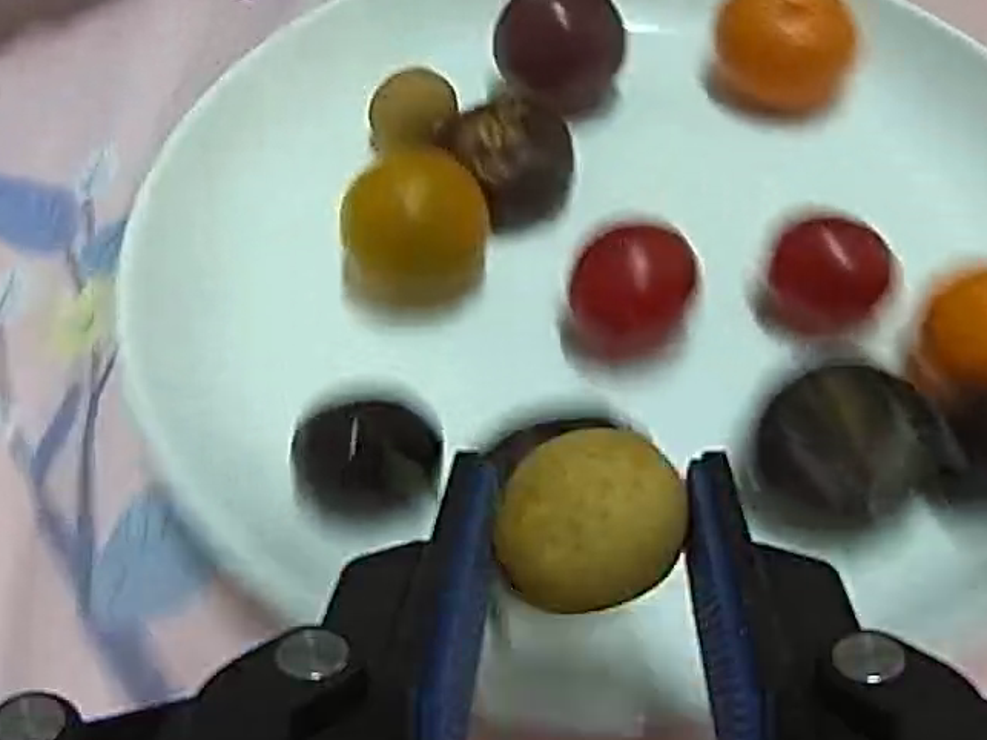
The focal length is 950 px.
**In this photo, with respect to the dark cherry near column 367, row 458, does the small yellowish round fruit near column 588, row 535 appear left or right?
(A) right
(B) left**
A

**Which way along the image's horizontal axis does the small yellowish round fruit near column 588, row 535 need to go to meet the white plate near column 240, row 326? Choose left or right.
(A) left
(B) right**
A

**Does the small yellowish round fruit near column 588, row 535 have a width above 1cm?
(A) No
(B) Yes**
B

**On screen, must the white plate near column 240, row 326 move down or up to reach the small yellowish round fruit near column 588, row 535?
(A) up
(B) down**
B

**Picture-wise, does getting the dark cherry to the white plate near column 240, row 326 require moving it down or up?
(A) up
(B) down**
A

